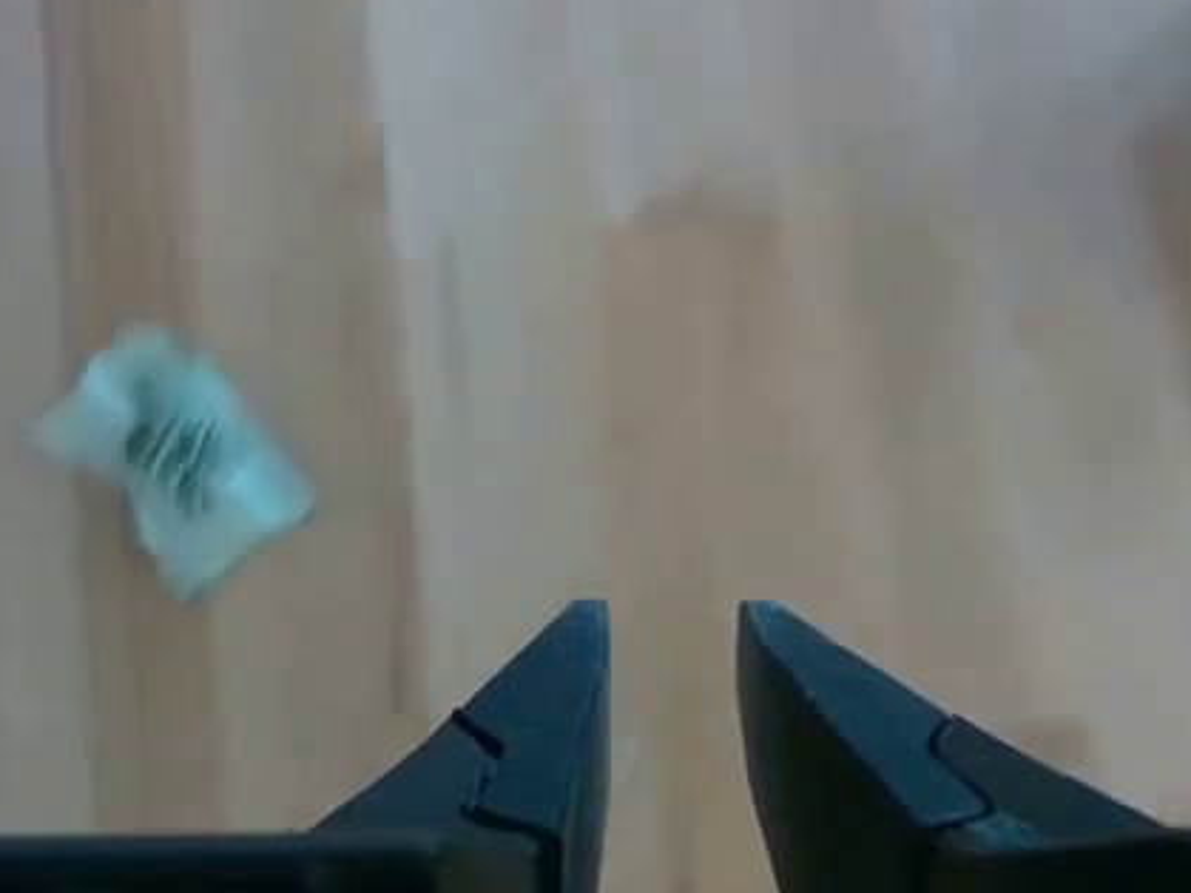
1. I'd like the real length of the green-and-white Stevia packet located at (152, 425), please. In millimeters, please.
51 millimeters.
2. is the green-and-white Stevia packet located at (152, 425) thinner than 50 millimeters across
Yes.
3. What's the distance from my viewpoint to the green-and-white Stevia packet located at (152, 425) in millimeters?
193 millimeters.
